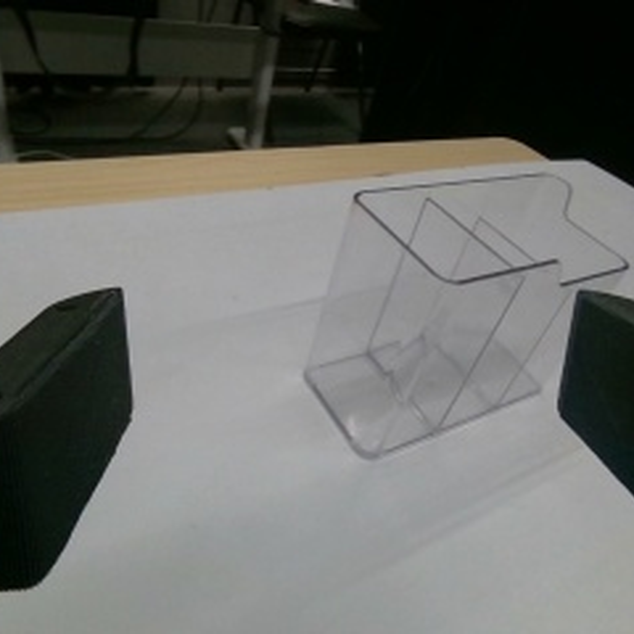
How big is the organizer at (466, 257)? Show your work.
Physical size ≈ 14.5 cm
Edges: (311, 348), (591, 237)
Size in pixels = √((591 − 311)² + (348 − 237)²) = 301 px
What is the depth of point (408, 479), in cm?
25.3
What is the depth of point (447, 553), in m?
0.230
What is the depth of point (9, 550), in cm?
7.0
